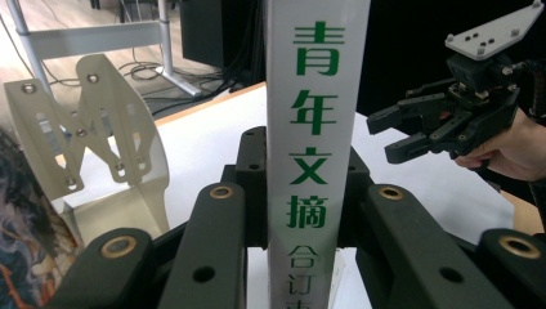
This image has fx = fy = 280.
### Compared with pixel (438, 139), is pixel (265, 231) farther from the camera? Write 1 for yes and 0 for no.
0

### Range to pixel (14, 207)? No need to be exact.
around 0.20 metres

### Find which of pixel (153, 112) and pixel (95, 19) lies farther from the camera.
pixel (95, 19)

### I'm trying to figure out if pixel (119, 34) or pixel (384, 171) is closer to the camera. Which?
pixel (384, 171)

